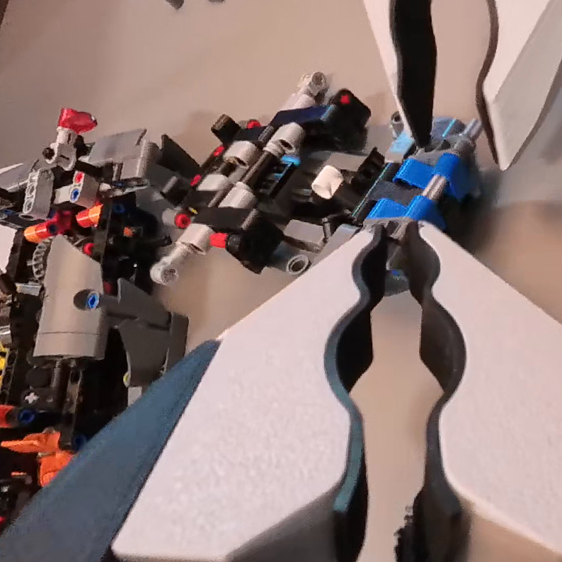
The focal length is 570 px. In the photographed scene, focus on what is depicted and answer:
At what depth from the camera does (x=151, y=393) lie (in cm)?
9.0

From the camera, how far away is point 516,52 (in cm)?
12.0

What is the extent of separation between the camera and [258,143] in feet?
0.73

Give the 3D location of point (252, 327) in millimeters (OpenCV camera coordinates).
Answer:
(-3, 8, 101)

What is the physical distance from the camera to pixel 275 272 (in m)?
0.23

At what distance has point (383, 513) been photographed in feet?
0.55

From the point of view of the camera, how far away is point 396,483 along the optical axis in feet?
0.55

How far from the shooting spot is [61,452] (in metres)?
0.25

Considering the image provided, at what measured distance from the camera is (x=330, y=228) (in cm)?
18.1

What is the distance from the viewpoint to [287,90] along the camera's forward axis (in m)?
0.25

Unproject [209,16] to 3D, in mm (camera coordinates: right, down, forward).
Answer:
(-31, -134, 306)
